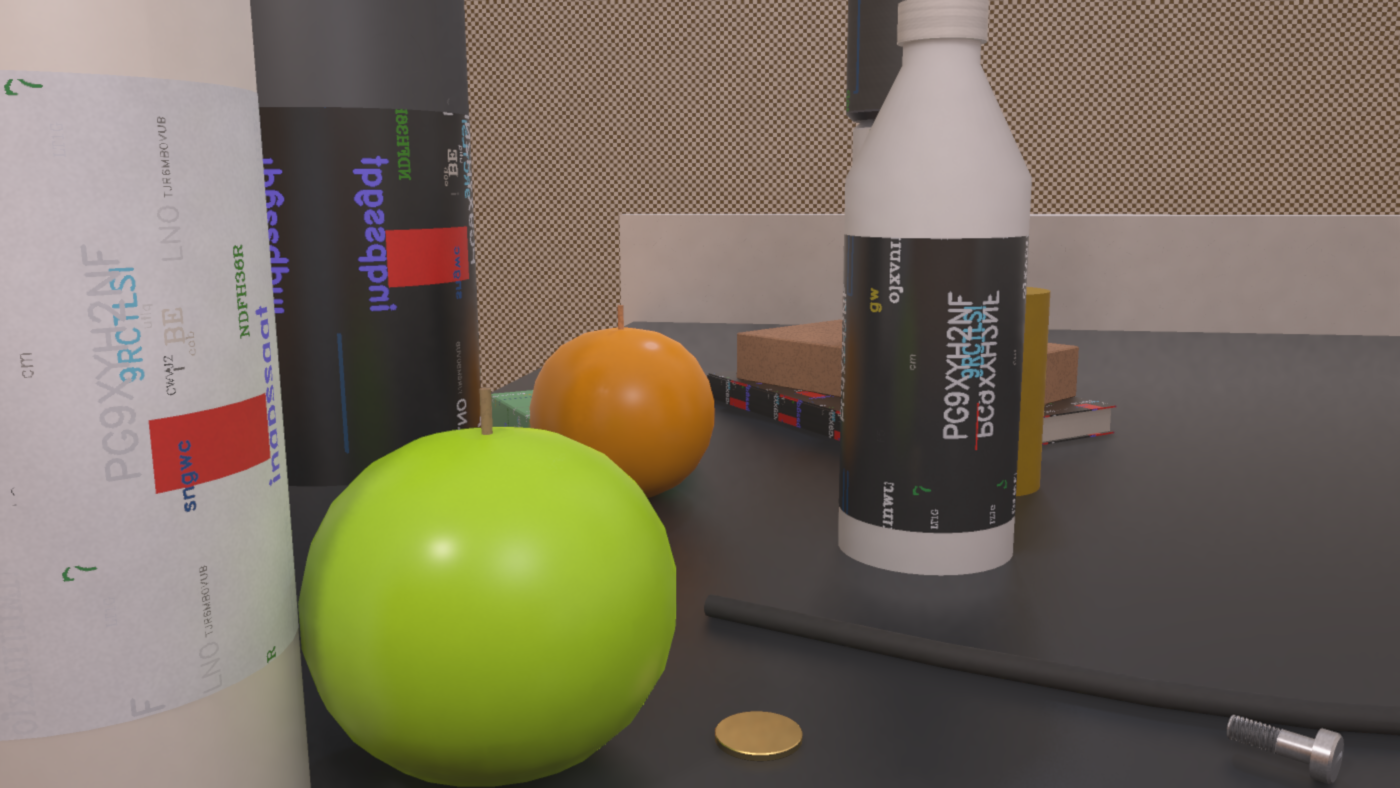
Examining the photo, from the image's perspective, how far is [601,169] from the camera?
280.4 centimetres

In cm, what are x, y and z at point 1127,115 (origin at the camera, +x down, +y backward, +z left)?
(-64.8, -256.1, -99.4)

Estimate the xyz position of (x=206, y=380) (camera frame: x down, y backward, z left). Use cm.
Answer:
(-0.2, -19.7, 8.8)

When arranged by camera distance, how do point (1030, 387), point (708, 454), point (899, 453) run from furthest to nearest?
point (708, 454) > point (1030, 387) > point (899, 453)

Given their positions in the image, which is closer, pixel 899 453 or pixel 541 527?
pixel 541 527

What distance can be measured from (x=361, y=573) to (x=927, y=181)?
221 millimetres

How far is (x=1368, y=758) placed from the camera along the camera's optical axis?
257mm

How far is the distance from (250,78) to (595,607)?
12.2 cm

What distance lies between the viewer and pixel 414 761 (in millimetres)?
224

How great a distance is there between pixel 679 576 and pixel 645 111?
2503 mm

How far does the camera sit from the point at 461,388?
36.8 centimetres

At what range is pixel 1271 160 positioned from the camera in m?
2.525

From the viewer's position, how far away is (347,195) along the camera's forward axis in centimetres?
33.0

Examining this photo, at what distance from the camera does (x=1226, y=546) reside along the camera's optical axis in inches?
16.01

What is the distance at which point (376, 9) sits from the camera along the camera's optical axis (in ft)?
1.068

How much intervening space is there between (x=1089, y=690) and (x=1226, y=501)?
21.7 cm

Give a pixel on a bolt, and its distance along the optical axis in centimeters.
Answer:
(1293, 746), 24.9 centimeters

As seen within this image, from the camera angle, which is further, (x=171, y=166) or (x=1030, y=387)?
(x=1030, y=387)
